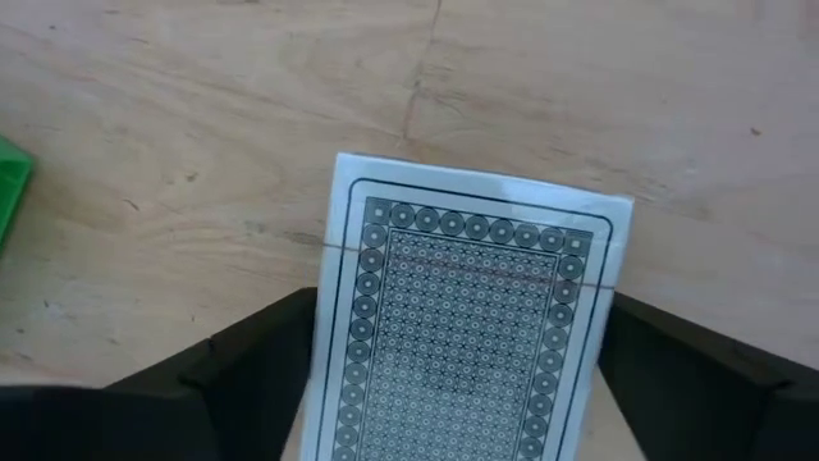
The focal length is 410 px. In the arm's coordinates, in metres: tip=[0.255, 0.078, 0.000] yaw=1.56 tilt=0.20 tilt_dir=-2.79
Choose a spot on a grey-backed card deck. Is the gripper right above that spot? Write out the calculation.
Grey-backed card deck: at (474, 260)
Spot straight below the gripper: (451, 303)
Gap right in the picture ≈ 0.005 m
Gap up in the picture ≈ 0.015 m
Picture right, in the arm's axes = (cos(yaw), sin(yaw)) = (cos(1.56), sin(1.56)) = (0.011, 1.000)
Picture up, in the arm's axes = (-sin(yaw), cos(yaw)) = (-1.000, 0.011)
Move = gap right * picture right + gap up * picture up = 0.005 * (0.011, 1.000) + 0.015 * (-1.000, 0.011) = (-0.015, 0.005) m
Goal = tip + move = (0.255, 0.078) + (-0.015, 0.005) = (0.240, 0.083) m
Length of the move = sqrt((-0.015)^2 + 0.005^2) = 0.016 m
Lined up (within 0.02 m)? 0.016 < 0.02, so yes
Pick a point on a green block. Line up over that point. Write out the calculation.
Green block: at (15, 161)
Spot straight below the gripper: (451, 303)
Gap right in the picture ≈ -0.116 m
Gap up in the picture ≈ 0.037 m
Picture right, in the arm's axes = (cos(yaw), sin(yaw)) = (cos(1.56), sin(1.56)) = (0.011, 1.000)
Picture up, in the arm's axes = (-sin(yaw), cos(yaw)) = (-1.000, 0.011)
Move = gap right * picture right + gap up * picture up = -0.116 * (0.011, 1.000) + 0.037 * (-1.000, 0.011) = (-0.038, -0.116) m
Goal = tip + move = (0.255, 0.078) + (-0.038, -0.116) = (0.217, -0.038) m
Length of the move = sqrt((-0.038)^2 + (-0.116)^2) = 0.122 m
Lined up before the move (within 0.02 m)? 0.122 >= 0.02, so no
